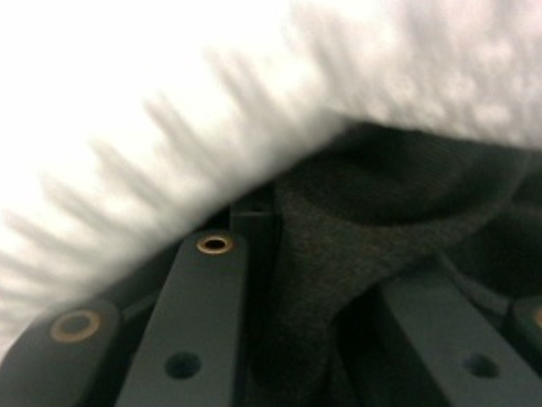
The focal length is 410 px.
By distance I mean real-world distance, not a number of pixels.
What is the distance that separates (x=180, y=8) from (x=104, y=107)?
0.024 metres

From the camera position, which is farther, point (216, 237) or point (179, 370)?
point (216, 237)

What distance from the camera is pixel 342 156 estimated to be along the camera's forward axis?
8.2 cm

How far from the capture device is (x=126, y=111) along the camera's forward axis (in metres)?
0.080

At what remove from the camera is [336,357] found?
7.8cm

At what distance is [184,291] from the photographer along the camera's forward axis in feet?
0.216

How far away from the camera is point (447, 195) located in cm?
8.0

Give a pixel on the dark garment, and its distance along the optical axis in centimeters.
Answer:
[323, 257], 7.5 centimeters

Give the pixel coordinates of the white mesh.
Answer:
(135, 96)

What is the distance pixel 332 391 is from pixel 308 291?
2.1 centimetres

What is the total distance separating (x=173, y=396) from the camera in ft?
0.161

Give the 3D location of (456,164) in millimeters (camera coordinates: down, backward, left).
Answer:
(-7, -79, -35)

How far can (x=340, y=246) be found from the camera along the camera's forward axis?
0.245ft

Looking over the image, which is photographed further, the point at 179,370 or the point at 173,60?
the point at 173,60

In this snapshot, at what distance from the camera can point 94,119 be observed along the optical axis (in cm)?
7.9

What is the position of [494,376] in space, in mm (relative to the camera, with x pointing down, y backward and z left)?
(23, -55, -29)
